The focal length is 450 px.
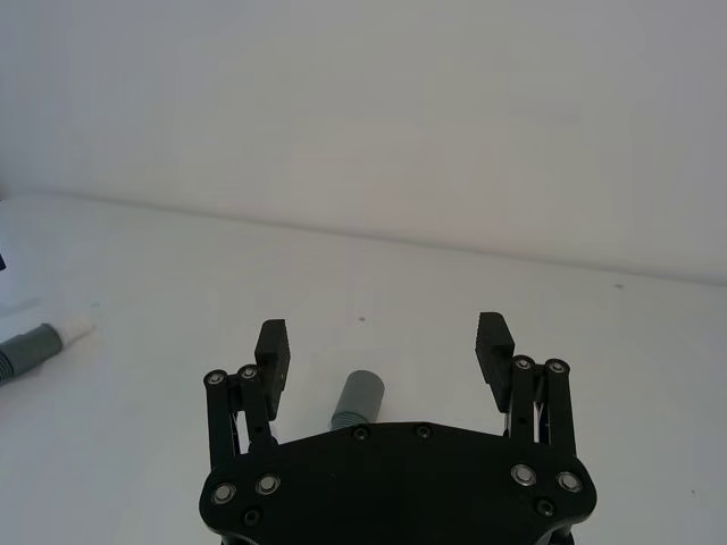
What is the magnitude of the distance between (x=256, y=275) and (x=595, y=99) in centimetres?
34.4

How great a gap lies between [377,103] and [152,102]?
0.291 meters

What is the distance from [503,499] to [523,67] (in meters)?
0.370

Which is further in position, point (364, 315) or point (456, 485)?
point (364, 315)

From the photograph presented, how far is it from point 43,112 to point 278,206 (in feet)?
1.185

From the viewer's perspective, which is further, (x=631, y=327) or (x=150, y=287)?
(x=150, y=287)

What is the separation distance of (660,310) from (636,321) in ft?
0.098

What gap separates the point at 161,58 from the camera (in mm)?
498

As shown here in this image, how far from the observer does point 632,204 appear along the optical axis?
1.295 feet

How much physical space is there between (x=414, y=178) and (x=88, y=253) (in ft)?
1.232

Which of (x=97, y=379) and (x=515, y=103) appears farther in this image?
(x=515, y=103)

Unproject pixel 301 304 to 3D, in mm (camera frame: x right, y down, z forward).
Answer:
(-56, 30, 396)

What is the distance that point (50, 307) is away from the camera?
0.408 m

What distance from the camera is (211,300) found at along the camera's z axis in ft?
1.344

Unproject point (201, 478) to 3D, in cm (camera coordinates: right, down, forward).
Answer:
(-9.0, 11.4, 24.4)

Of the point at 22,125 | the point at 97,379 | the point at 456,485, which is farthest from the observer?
the point at 22,125

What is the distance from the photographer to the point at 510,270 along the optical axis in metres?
0.428

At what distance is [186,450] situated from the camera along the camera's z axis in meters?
0.261

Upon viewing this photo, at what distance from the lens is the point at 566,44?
1.165 feet

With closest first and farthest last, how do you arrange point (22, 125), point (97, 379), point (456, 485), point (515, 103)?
point (456, 485) < point (97, 379) < point (515, 103) < point (22, 125)

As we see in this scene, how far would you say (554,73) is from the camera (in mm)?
368

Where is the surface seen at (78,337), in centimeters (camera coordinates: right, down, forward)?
(-23.6, 5.5, 36.5)

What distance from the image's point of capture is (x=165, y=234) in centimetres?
54.1
